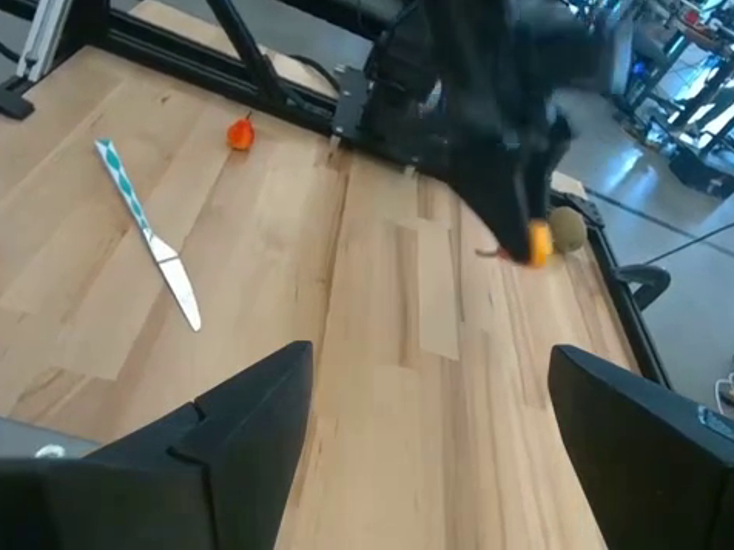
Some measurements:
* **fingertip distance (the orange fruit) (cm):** 24.0
